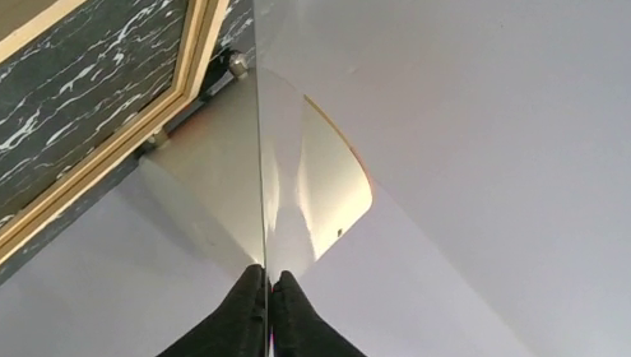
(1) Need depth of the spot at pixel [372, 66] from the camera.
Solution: 77.2 centimetres
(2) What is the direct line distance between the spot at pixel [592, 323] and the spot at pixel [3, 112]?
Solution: 84.1 centimetres
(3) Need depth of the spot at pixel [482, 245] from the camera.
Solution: 89.1 centimetres
